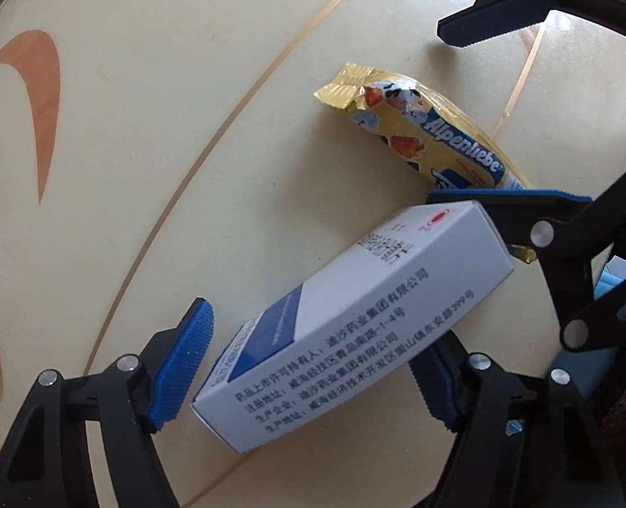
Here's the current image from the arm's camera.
(1) camera to the cream table seen at (166,115) distance pls
[inches]
Solution: 4.6
(2) Please tell me the depth of the point at (202,436) as seen from the camera. [inches]
Solution: 5.3
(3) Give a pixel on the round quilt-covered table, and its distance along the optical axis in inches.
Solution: Not visible.
